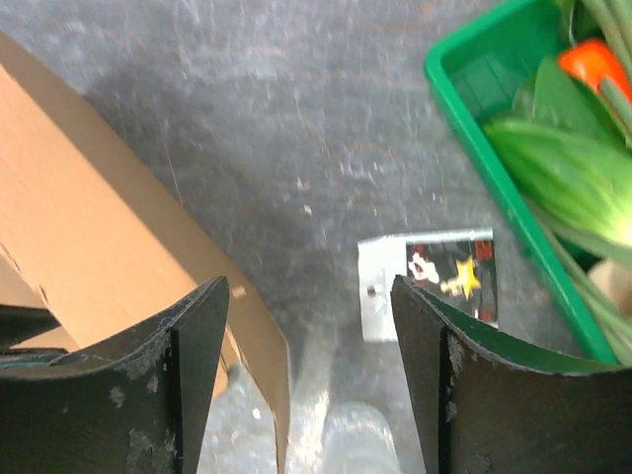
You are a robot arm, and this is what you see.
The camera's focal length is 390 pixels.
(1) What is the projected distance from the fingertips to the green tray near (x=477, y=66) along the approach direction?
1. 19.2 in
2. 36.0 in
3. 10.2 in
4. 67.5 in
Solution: 3
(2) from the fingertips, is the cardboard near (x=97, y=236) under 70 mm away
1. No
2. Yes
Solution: 1
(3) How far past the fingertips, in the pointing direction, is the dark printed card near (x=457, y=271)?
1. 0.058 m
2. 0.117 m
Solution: 2
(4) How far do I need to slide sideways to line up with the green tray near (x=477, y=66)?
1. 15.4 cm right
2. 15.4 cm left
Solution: 1
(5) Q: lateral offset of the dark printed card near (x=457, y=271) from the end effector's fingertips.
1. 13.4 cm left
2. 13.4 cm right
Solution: 2
